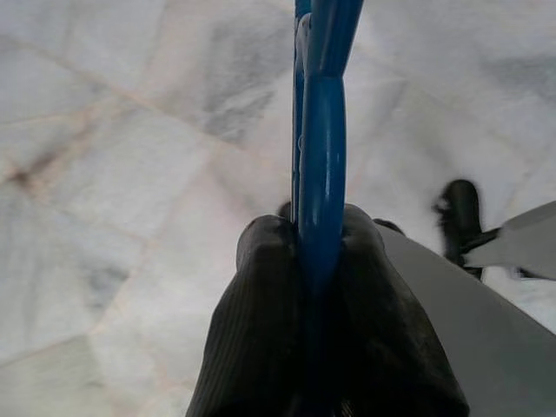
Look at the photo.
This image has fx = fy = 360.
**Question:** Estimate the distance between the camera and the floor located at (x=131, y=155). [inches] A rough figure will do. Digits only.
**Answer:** 25

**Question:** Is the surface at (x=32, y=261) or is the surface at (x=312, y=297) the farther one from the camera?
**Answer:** surface at (x=32, y=261)

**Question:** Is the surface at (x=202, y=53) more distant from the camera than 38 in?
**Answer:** no

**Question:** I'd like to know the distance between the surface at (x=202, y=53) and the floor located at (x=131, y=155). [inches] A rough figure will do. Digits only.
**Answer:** 9

